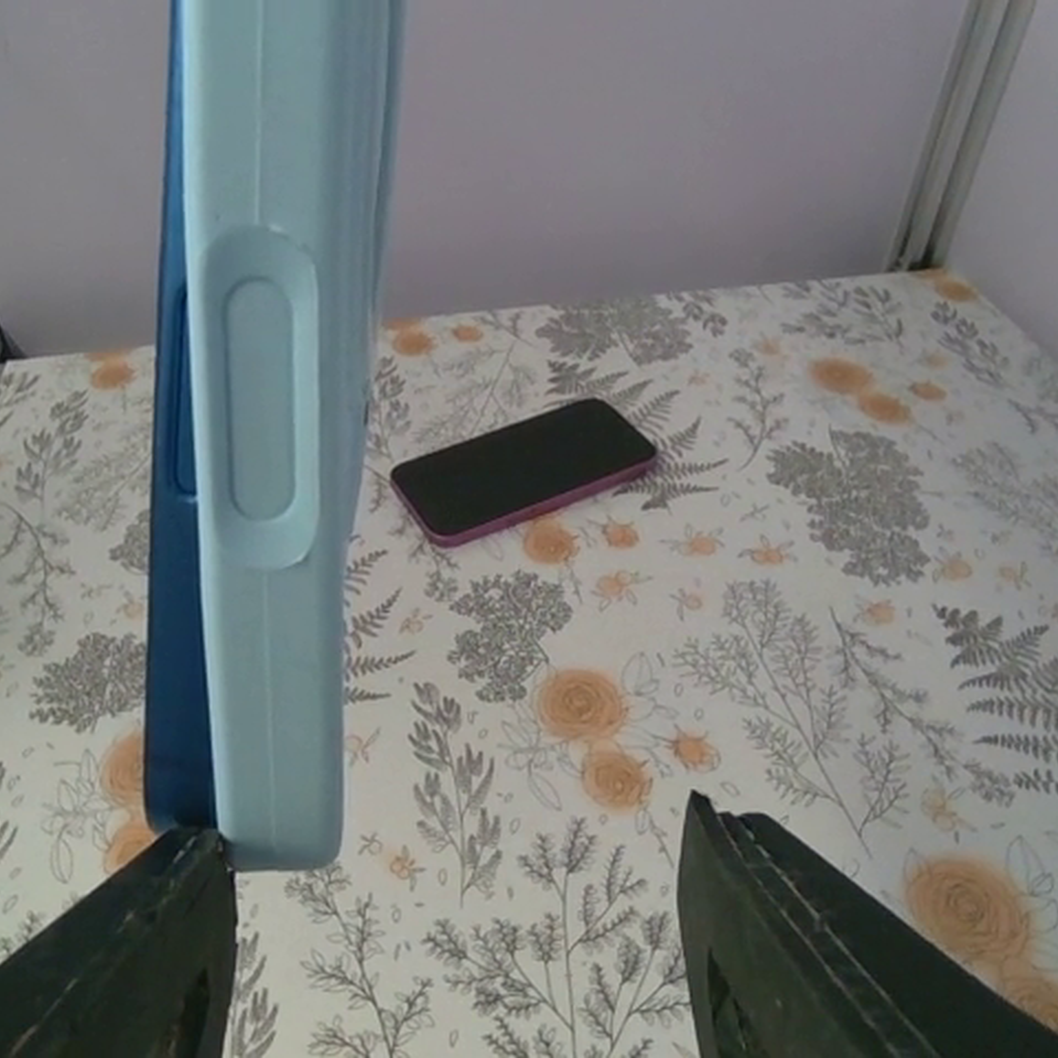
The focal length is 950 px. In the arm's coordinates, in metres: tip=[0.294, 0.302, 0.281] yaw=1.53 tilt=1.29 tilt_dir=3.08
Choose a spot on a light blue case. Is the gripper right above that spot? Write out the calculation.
Light blue case: pixel (287, 60)
Going straight down, the gripper lands: below the image
Gap right in the image ≈ -0.015 m
Gap up in the image ≈ 0.021 m
Image right, in the arm's axes = (cos(yaw), sin(yaw)) = (cos(1.53), sin(1.53)) = (0.041, 0.999)
Image up, in the arm's axes = (-sin(yaw), cos(yaw)) = (-0.999, 0.041)
Move = gap right × image right + gap up × image up = -0.015 × (0.041, 0.999) + 0.021 × (-0.999, 0.041) = (-0.022, -0.014) m
New position = tip + move = (0.294, 0.302) + (-0.022, -0.014) = (0.272, 0.288) m
Distance to move = √((-0.022)² + (-0.014)²) = 0.026 m
Lined up (within 0.02 m)? 0.026 ≥ 0.02, so no
